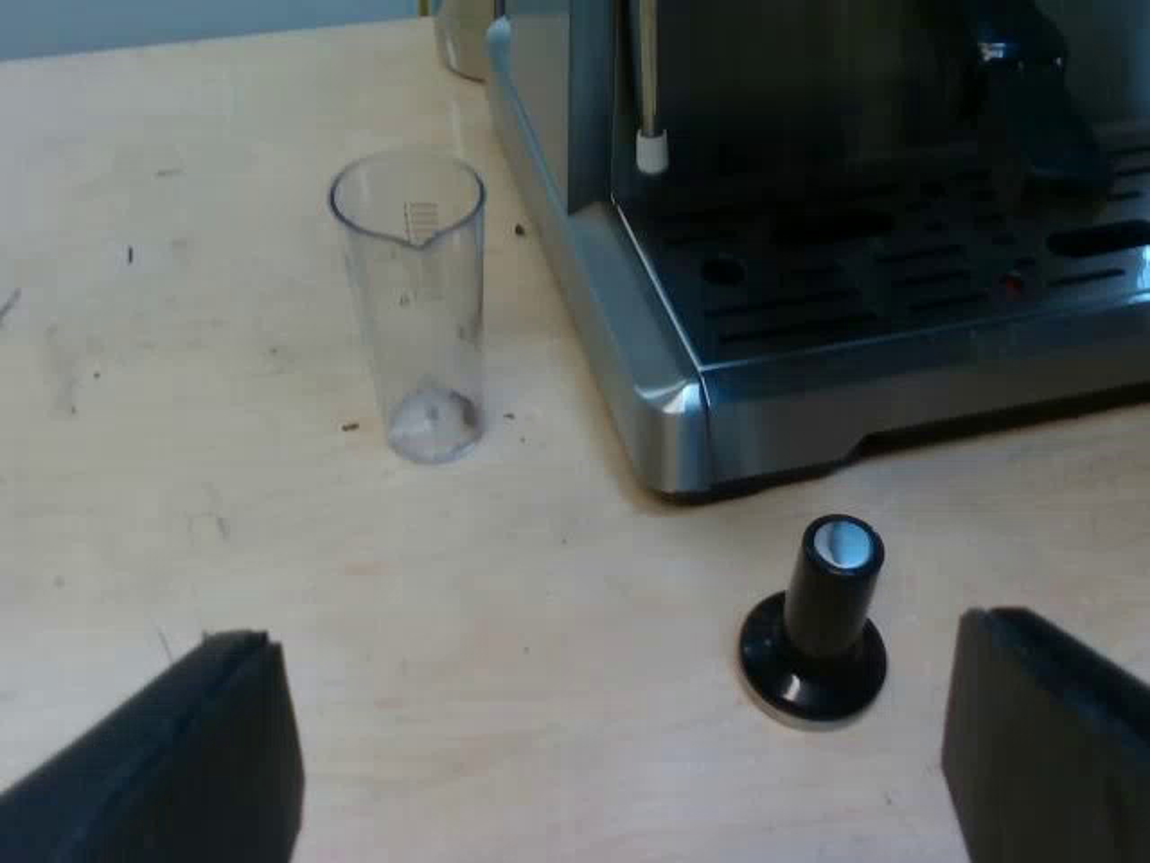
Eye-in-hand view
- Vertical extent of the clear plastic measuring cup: 11 cm
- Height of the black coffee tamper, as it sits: 7 cm
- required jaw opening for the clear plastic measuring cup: 4 cm
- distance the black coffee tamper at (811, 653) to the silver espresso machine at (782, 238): 18 cm
